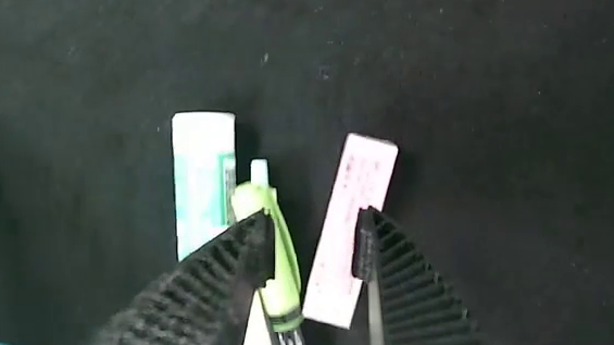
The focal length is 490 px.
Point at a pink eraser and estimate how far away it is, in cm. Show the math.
Pixel: (368, 158)
Edge pixels: (323, 322), (373, 140)
Apparent span = sqrt((373 - 323)**2 + (322 - 140)**2) = 189 px
Real span ~ 6.4 cm
Distance from the camera = focal length * real span / apparent span = 490 * 6.4 / 189 = 16.6 cm
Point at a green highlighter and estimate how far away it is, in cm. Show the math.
Pixel: (252, 196)
Edge pixels: (262, 302), (300, 290)
Apparent span = sqrt((300 - 262)**2 + (302 - 290)**2) = 40 px
Real span ~ 1.3 cm
Distance from the camera = focal length * real span / apparent span = 490 * 1.3 / 40 = 15.9 cm
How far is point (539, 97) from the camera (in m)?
0.160
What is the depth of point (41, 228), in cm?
18.6
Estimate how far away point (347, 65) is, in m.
0.167
